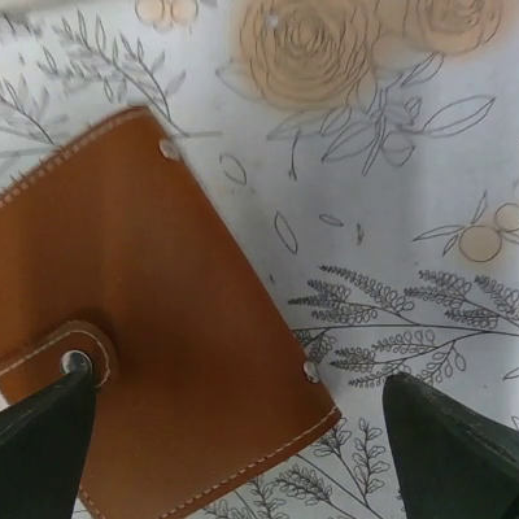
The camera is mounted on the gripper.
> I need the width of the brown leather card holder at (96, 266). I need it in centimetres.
In reality, the brown leather card holder at (96, 266) is 7.6 centimetres wide.
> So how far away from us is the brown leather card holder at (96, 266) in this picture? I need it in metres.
The brown leather card holder at (96, 266) appears at a camera distance of 0.153 metres.
